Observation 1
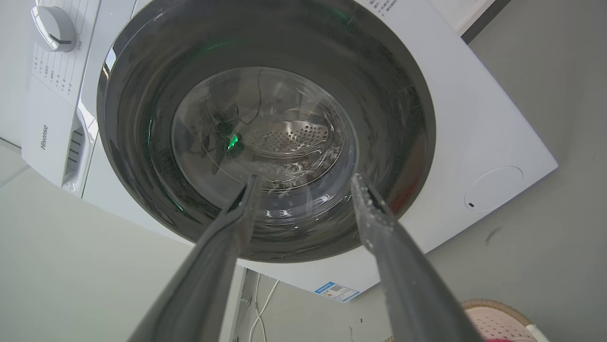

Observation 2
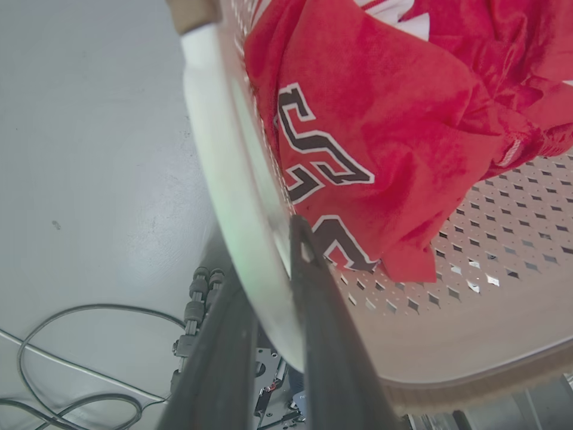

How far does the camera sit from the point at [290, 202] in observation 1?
Approximately 488 mm.
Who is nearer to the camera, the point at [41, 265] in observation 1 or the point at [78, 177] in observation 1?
The point at [78, 177] in observation 1.
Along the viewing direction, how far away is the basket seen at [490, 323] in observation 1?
Approximately 344 mm.
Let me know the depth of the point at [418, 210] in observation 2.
Approximately 191 mm.
